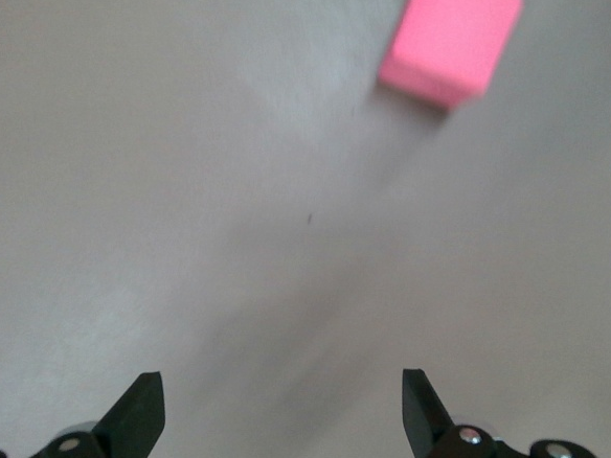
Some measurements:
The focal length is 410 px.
<question>Locate a red cube and estimate the distance from the camera (centimeters). Not visible? Then just say NOT_FOUND.</question>
<answer>(452,39), 24.1 centimetres</answer>
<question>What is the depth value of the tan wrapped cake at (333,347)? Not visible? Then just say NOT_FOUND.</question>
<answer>NOT_FOUND</answer>
